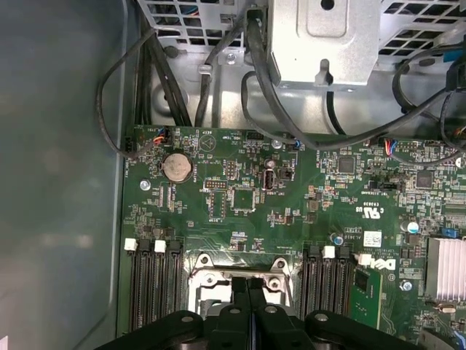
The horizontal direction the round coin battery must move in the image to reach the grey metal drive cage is right.
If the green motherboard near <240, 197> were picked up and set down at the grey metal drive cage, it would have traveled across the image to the right.
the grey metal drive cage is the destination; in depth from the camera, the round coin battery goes closer
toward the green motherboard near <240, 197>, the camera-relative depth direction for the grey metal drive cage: farther
